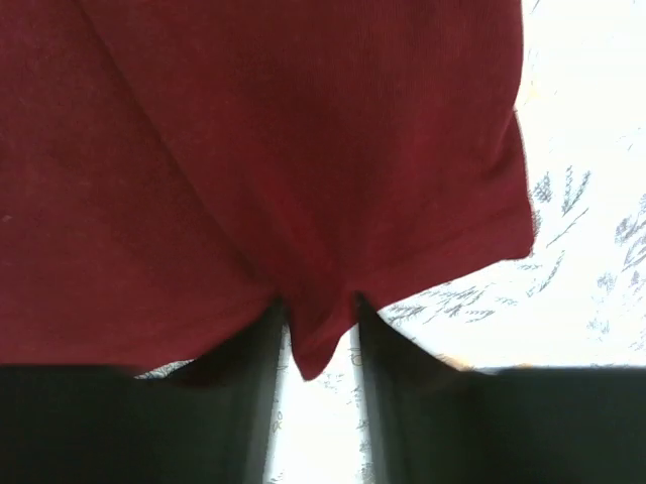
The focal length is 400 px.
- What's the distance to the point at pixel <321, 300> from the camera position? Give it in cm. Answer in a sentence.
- The point at pixel <321, 300> lies at roughly 16.9 centimeters from the camera.
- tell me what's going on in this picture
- a dark red piece of fabric is spread over a white surface with a grey leafy print. two dark gripper fingers reach in from the bottom, with a pointed bit of the cloth between their tips.
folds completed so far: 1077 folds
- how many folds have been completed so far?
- 1077 folds
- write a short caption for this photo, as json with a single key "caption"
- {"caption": "dark red cloth between gripper fingers on a white patterned surface"}
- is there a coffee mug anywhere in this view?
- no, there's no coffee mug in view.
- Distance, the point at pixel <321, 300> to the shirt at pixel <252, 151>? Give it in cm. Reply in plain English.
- Straight-line distance, the point at pixel <321, 300> to the shirt at pixel <252, 151>: 7.0 centimeters.
